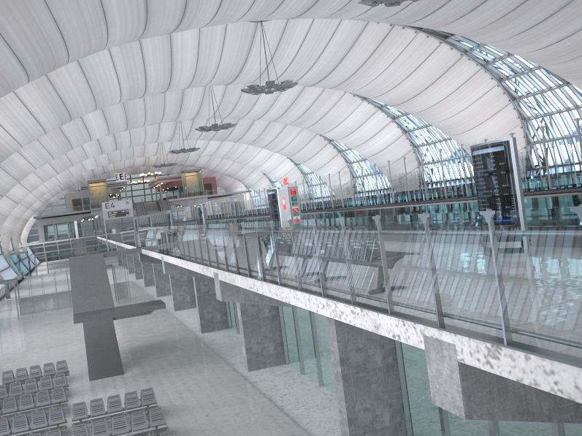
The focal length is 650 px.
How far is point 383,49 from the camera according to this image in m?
50.5

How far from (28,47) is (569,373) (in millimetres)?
28331

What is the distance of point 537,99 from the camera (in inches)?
2063

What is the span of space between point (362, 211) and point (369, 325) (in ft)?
36.3

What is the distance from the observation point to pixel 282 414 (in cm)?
1976

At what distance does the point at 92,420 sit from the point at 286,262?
13037 mm

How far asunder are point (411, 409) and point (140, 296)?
139 ft

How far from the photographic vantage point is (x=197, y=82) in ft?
170

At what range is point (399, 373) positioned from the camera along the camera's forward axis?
16.6 meters

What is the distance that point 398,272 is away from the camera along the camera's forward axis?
260 inches

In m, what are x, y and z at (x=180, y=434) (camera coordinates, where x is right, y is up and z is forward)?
(-3.22, -6.32, 19.05)

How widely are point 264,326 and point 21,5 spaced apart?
1626 centimetres

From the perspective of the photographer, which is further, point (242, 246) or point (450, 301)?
point (242, 246)

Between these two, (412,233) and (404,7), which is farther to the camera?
(404,7)

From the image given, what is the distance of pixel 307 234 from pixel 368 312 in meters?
1.89

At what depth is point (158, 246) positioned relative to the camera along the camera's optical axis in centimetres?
2573

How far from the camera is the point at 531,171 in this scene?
1379cm

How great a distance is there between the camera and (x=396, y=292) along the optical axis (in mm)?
6700

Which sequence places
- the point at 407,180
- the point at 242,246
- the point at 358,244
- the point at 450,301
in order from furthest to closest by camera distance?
the point at 407,180 > the point at 242,246 > the point at 358,244 > the point at 450,301

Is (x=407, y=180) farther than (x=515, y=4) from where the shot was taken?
No

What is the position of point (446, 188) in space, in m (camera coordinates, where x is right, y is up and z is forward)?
(4.04, 0.76, 16.95)

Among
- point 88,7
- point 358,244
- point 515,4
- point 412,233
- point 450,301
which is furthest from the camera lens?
point 515,4

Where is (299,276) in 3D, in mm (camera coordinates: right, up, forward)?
(127, -856, 9555)
